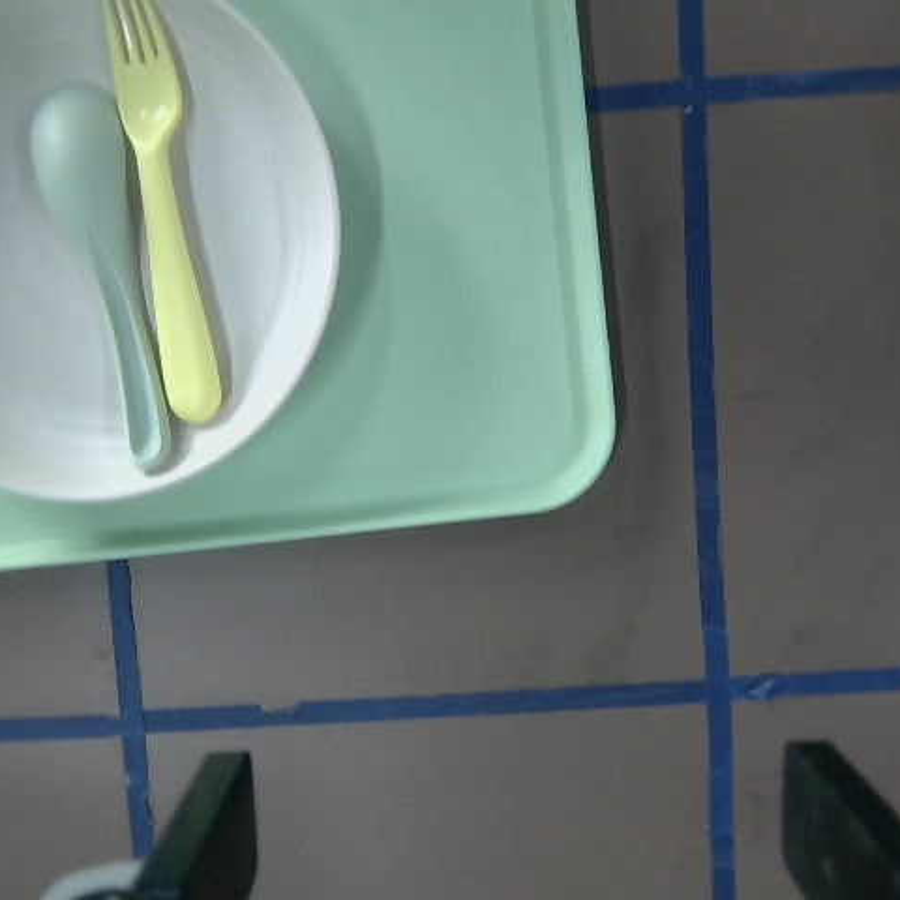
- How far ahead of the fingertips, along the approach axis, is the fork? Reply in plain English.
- It's 7.3 inches.
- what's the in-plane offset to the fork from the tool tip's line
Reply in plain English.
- Adjust 5.1 inches left and 7.4 inches up.
